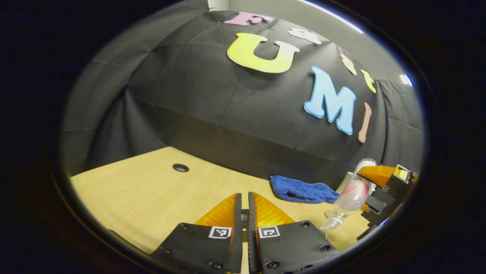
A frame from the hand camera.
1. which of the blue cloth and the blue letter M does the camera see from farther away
blue letter M
